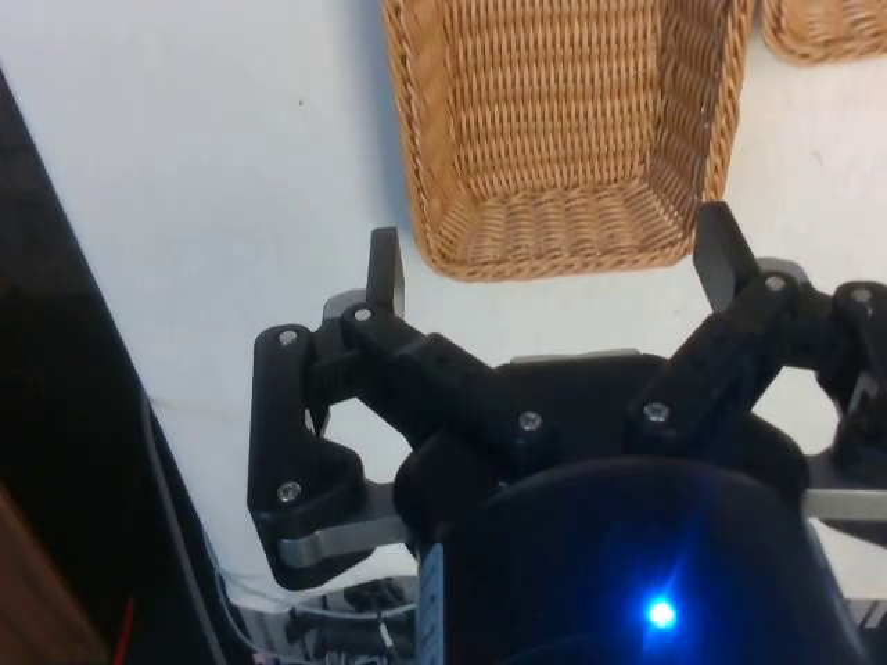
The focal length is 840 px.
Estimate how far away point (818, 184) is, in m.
0.618
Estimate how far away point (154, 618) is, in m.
1.197
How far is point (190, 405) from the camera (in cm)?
75.4
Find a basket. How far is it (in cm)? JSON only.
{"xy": [568, 125], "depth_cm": 56.2}
